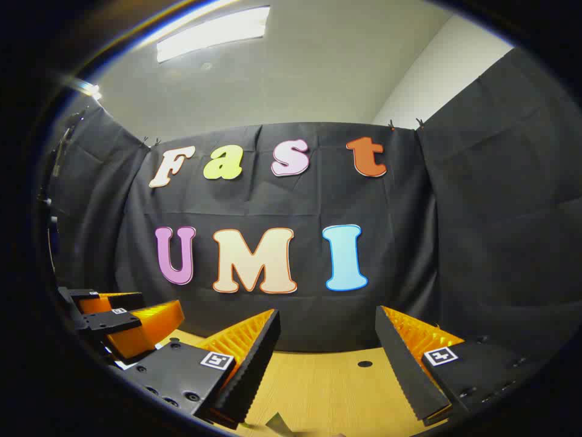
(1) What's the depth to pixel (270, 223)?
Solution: Roughly 826 mm from the viewpoint.
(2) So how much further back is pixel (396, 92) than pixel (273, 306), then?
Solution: It's 677 mm deeper.
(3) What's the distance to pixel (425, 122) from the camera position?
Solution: 813 mm, roughly.
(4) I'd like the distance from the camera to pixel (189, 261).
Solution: It's roughly 777 mm from the lens.
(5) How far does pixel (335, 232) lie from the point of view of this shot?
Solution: Around 781 mm.
